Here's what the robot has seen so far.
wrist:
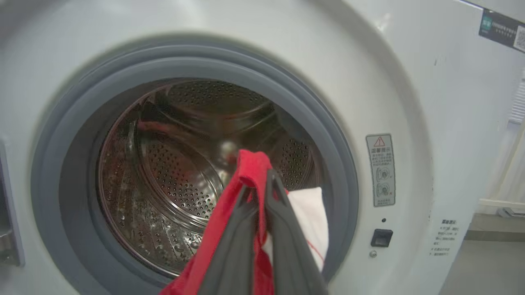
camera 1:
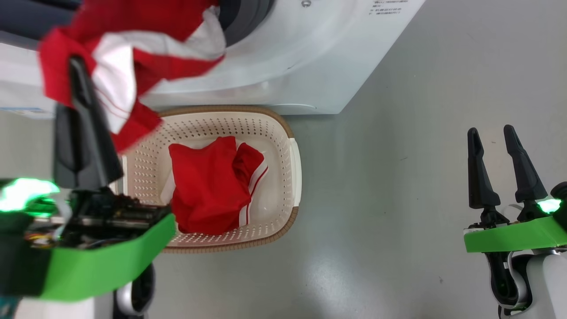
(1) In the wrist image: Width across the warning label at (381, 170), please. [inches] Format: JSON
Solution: {"result_in": 1.0}
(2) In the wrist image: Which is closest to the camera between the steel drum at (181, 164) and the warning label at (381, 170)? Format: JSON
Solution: {"result": "warning label"}
